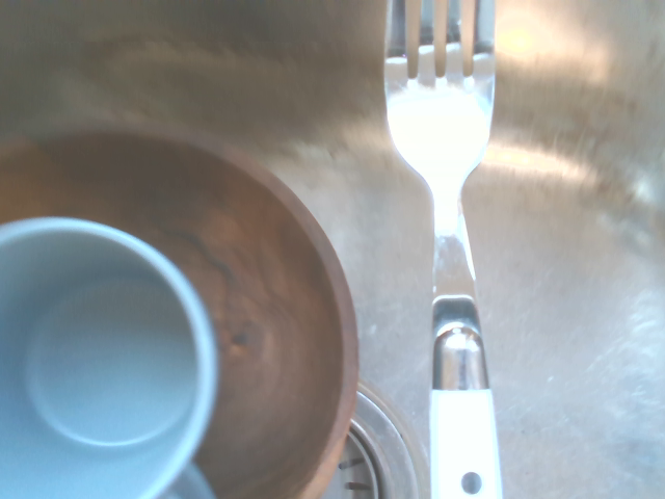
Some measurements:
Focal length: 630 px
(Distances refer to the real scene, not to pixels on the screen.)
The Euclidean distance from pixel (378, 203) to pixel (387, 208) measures 0.4 cm.
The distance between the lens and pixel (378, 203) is 25.2 cm.
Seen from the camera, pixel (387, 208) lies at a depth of 25.2 cm.
